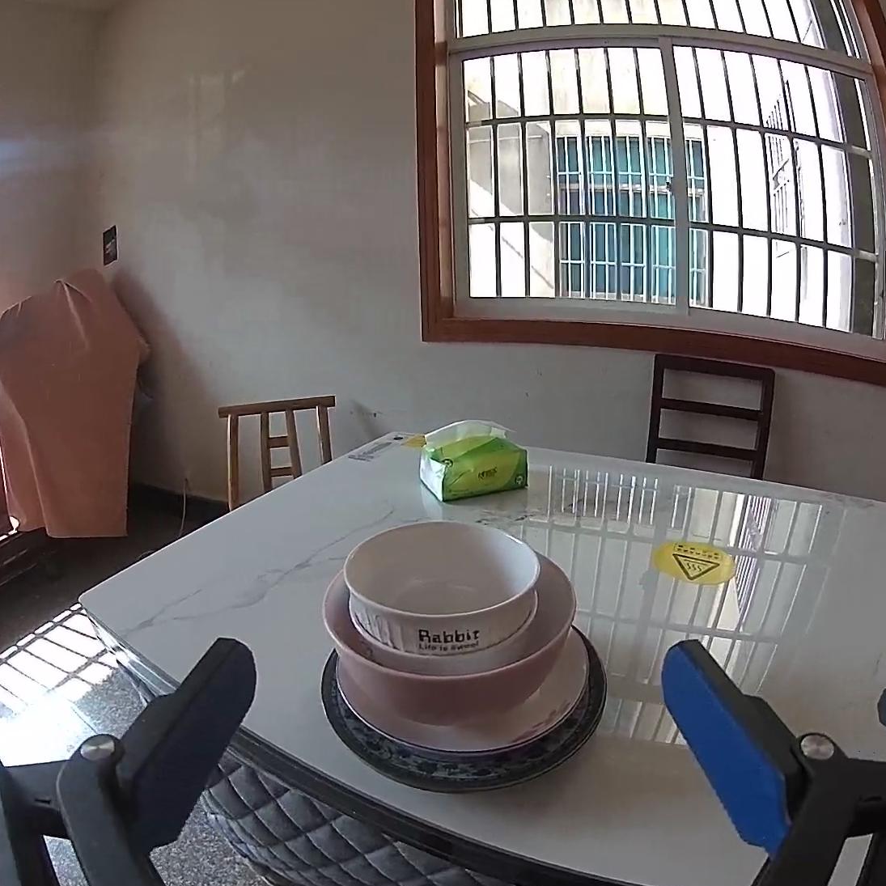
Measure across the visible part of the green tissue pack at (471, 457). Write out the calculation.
True span ≈ 11.3 cm
Opposite edges: (464, 420), (479, 496)
Span in pixels = √((479 - 464)² + (496 - 420)²) = 77 px
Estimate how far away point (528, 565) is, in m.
0.291
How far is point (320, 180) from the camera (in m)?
1.388
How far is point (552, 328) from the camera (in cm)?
130.3
